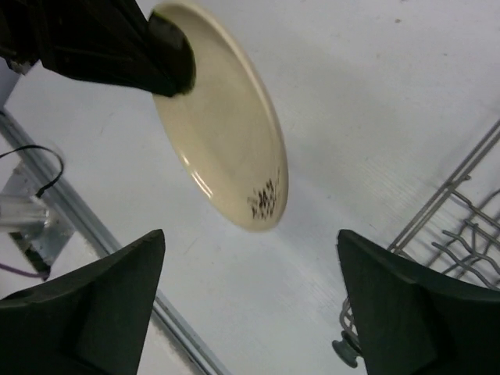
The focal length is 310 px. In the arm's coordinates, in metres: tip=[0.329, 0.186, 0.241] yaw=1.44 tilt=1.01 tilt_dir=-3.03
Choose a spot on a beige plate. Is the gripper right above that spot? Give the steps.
Beige plate: pixel (223, 129)
Spot straight below the gripper: (323, 230)
Error right in the image ~ -0.046 m
Error up in the image ~ 0.078 m
Image right, in the arm's axes = (cos(yaw), sin(yaw)) = (cos(1.44), sin(1.44)) = (0.130, 0.991)
Image up, in the arm's axes = (-sin(yaw), cos(yaw)) = (-0.991, 0.130)
Move = error right * image right + error up * image up = -0.046 * (0.130, 0.991) + 0.078 * (-0.991, 0.130) = (-0.083, -0.035) m
Goal = tip + move = (0.329, 0.186) + (-0.083, -0.035) = (0.246, 0.151) m
Distance to move = sqrt((-0.083)**2 + (-0.035)**2) = 0.090 m
Lined up (within 0.02 m)? 0.090 >= 0.02, so no
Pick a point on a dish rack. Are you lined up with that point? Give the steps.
Dish rack: pixel (462, 251)
Spot straight below the gripper: (323, 230)
Error right in the image ~ 0.148 m
Error up in the image ~ -0.024 m
Image right, in the arm's axes = (cos(yaw), sin(yaw)) = (cos(1.44), sin(1.44)) = (0.130, 0.991)
Image up, in the arm's axes = (-sin(yaw), cos(yaw)) = (-0.991, 0.130)
Move = error right * image right + error up * image up = 0.148 * (0.130, 0.991) + (-0.024) * (-0.991, 0.130) = (0.043, 0.144) m
Goal = tip + move = (0.329, 0.186) + (0.043, 0.144) = (0.372, 0.330) m
Distance to move = sqrt(0.043**2 + 0.144**2) = 0.150 m
Lined up (within 0.02 m)? 0.150 >= 0.02, so no
